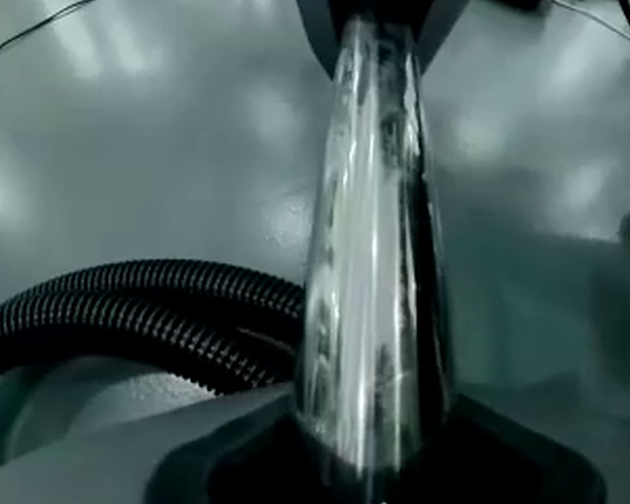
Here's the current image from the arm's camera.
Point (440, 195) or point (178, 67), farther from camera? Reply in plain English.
The more distant is point (178, 67).
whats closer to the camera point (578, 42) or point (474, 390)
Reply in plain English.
Point (474, 390) is nearer.
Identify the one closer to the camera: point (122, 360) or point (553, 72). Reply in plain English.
Point (122, 360) is nearer.
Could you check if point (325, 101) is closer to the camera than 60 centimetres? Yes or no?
yes
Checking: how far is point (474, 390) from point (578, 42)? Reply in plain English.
About 70.2 centimetres apart.
